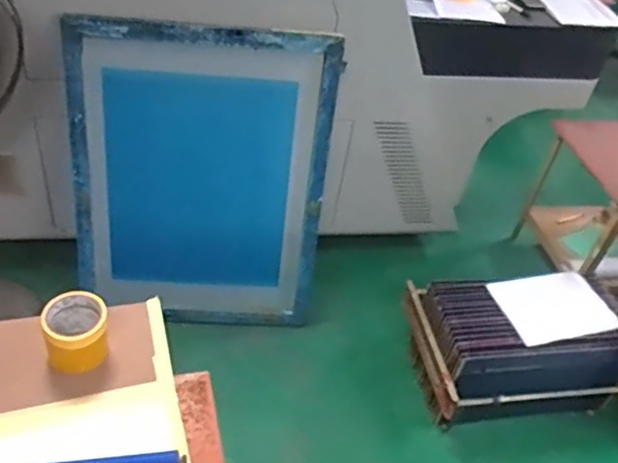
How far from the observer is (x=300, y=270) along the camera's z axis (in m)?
1.977

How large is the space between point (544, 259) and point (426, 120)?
0.854 m

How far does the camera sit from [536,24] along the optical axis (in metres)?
2.025

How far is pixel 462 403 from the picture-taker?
1.690m

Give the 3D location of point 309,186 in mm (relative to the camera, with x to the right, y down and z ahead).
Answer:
(-1, -133, 1845)

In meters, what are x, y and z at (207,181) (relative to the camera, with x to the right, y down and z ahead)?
(-0.307, -0.152, 1.861)

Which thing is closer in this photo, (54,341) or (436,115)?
(54,341)

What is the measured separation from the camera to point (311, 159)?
178.8cm

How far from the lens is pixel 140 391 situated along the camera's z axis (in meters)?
0.902

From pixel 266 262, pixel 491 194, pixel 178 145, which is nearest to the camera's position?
pixel 178 145

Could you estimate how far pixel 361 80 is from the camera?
1844mm

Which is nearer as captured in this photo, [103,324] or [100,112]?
[103,324]

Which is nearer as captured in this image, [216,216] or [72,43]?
[72,43]

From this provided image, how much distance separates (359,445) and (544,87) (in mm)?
1316

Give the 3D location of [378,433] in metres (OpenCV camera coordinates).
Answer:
(0.203, 0.597, 1.863)

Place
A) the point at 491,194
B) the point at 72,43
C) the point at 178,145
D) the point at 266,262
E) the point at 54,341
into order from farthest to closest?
the point at 491,194
the point at 266,262
the point at 178,145
the point at 72,43
the point at 54,341

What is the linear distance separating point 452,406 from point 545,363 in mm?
271

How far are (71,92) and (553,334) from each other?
1421 mm

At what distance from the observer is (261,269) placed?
6.586 feet

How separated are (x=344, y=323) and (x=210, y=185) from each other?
0.636 metres

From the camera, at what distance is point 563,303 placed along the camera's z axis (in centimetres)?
181.6

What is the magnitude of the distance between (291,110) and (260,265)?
20.29 inches

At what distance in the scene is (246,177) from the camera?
188.4 centimetres
